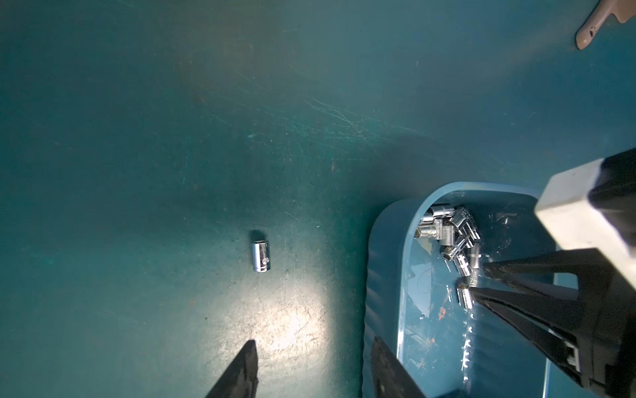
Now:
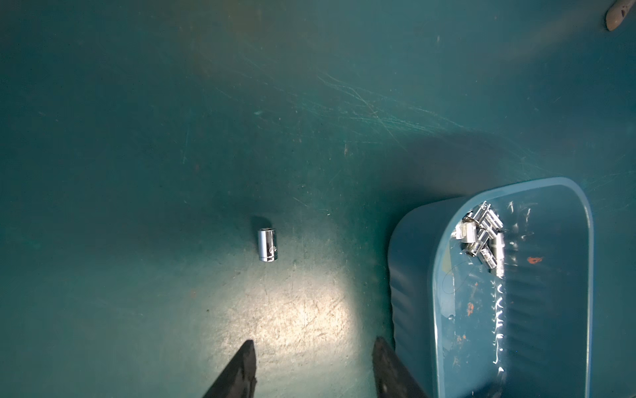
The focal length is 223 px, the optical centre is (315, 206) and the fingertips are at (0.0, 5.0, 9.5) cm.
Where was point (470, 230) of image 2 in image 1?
[449, 234]
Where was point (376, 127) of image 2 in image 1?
[361, 145]
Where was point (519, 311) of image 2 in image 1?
[488, 324]
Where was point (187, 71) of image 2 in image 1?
[186, 101]
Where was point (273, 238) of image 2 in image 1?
[265, 250]
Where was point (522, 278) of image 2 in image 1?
[493, 289]
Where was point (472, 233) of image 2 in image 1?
[450, 237]
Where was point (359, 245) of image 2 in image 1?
[347, 255]
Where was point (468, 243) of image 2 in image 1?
[446, 246]
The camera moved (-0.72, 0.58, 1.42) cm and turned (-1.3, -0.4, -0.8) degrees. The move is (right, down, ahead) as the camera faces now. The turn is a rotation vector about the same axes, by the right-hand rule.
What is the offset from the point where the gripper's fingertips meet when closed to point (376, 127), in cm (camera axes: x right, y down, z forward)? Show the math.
Same point in image 1: (361, 145)
Lens distortion: small
With the camera's turn undone = (361, 145) rotated by (1.3, 0.4, 0.8) degrees = (364, 140)
Disparity in y = 140 − 127 = 13 px
Pixels from centre = 140 − 206 = -66 px
Depth = (focal length × move down − pixels from centre × move ahead) / disparity = (223 × 0.58 − (-66) × 1.42) / 13 = (129.34 − (-93.72)) / 13 = 223.06 / 13 = 17.2 cm
Right of the camera ≈ 4.8 cm
Down from the camera ≈ -5.7 cm
Offset = (right, down, depth) − fingertips = (4.8, -5.7, 17.2) − (0.0, 5.0, 9.5) = (4.8, -10.7, 7.7) cm
Is that point where the fingertips would close? no
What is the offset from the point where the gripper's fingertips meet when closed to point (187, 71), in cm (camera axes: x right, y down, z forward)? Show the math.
Same point in image 1: (186, 101)
Lens distortion: small
With the camera's turn undone = (186, 101) rotated by (1.3, 0.4, 0.8) degrees = (188, 93)
Disparity in y = 93 − 71 = 22 px
Pixels from centre = 93 − 206 = -113 px
Depth = (focal length × move down − pixels from centre × move ahead) / disparity = (223 × 0.58 − (-113) × 1.42) / 22 = (129.34 − (-160.46)) / 22 = 289.8 / 22 = 13.2 cm
Right of the camera ≈ -7.6 cm
Down from the camera ≈ -7.6 cm
Offset = (right, down, depth) − fingertips = (-7.6, -7.6, 13.2) − (0.0, 5.0, 9.5) = (-7.6, -12.6, 3.7) cm
Is that point where the fingertips would close? no
